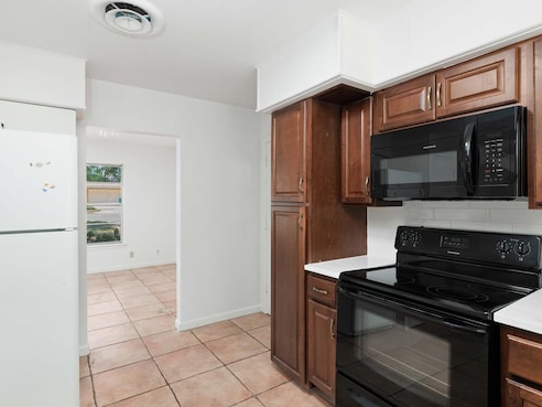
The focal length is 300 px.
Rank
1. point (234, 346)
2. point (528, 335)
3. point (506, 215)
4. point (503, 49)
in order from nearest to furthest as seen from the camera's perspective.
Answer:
point (528, 335), point (503, 49), point (506, 215), point (234, 346)

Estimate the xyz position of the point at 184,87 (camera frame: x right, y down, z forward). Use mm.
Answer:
(-854, -1140, 2961)

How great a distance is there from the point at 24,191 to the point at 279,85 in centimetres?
178

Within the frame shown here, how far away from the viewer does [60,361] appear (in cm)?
180

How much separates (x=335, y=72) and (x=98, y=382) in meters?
2.79

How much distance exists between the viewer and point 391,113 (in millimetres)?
1979

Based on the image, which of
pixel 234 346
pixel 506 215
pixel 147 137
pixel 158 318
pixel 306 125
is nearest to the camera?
pixel 506 215

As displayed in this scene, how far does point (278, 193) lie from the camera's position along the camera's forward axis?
2473 millimetres

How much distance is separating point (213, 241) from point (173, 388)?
1512 mm

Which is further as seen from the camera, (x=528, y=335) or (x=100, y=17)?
(x=100, y=17)

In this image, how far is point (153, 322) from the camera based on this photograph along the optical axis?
11.3 ft

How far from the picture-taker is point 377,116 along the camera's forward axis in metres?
2.07

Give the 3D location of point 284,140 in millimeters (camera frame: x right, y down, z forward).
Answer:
(105, -494, 2389)

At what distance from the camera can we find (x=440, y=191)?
1.68 m

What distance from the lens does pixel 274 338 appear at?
2515 millimetres

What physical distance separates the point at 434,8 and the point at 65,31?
2.25m

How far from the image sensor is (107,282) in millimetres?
5049

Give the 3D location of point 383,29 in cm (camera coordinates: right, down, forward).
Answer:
(71, -109, 192)

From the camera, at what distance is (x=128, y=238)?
6.02 m

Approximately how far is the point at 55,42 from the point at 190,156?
148 cm

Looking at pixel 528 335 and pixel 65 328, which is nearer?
pixel 528 335

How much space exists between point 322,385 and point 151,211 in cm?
519
